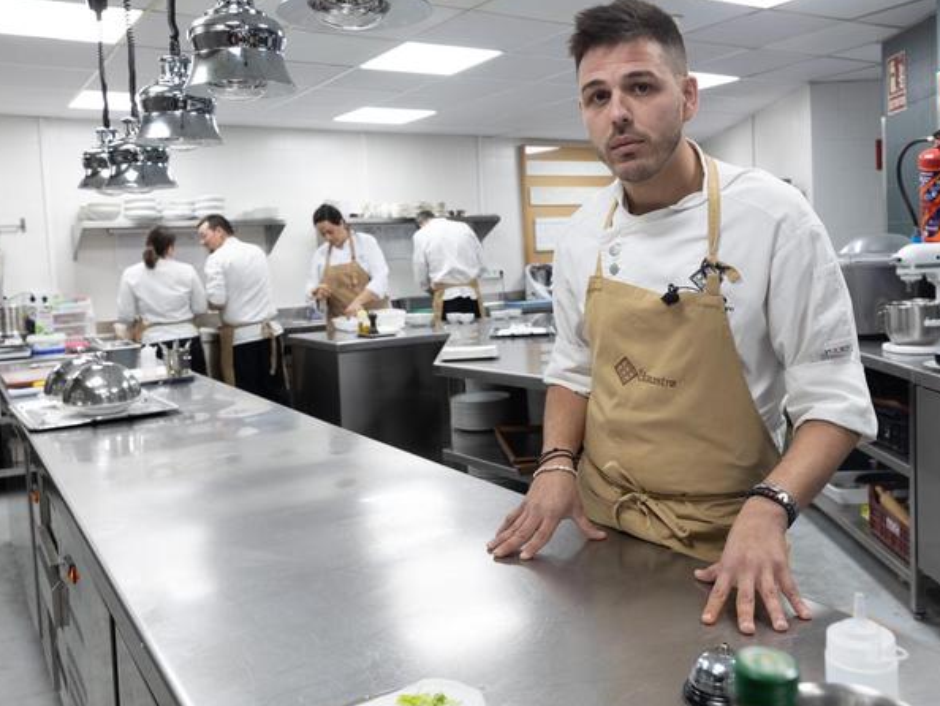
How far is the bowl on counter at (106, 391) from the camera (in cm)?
294.5
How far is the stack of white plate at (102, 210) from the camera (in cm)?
697.3
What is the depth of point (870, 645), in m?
0.871
